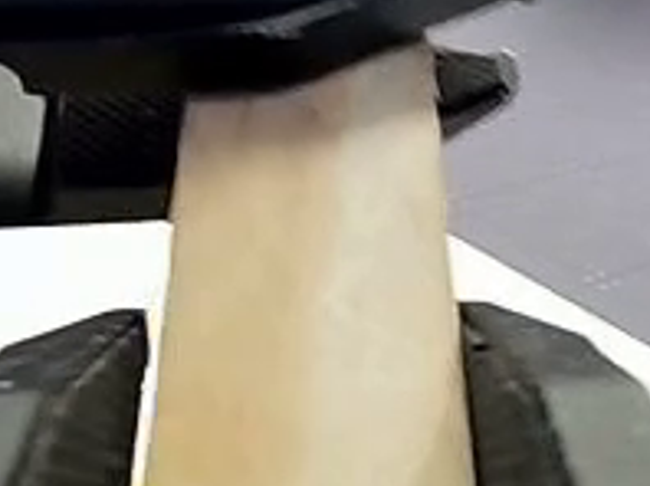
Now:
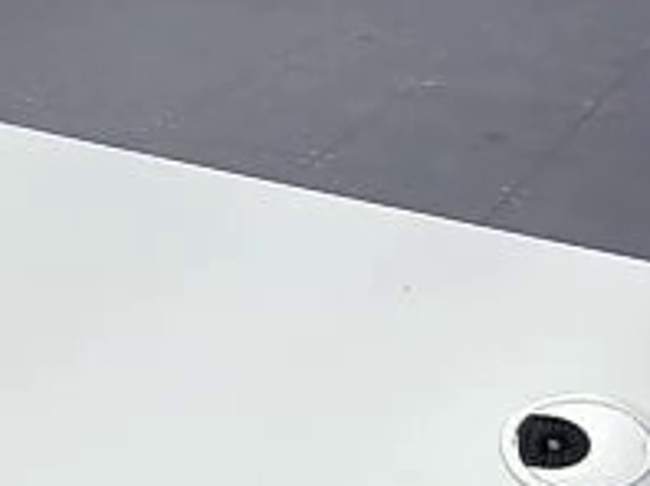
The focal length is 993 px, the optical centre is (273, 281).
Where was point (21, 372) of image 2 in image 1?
out of view
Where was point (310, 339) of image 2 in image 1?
out of view
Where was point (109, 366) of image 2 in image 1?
out of view
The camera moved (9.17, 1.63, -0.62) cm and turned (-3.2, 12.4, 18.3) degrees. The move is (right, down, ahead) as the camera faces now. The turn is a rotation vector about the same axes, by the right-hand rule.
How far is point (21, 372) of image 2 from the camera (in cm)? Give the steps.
In image 1: out of view, so can't triangulate
Depth ~ 43.3 cm
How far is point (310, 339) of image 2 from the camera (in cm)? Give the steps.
In image 1: out of view, so can't triangulate
Depth ~ 42.7 cm
